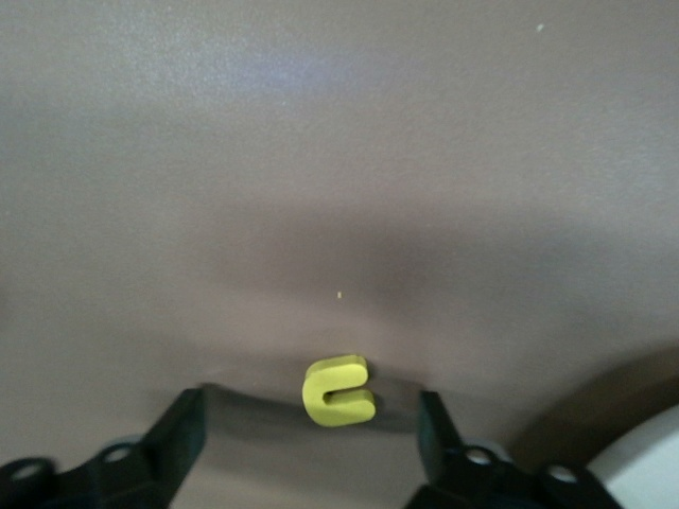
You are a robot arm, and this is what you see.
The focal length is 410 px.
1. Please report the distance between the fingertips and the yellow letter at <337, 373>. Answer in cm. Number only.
3.1
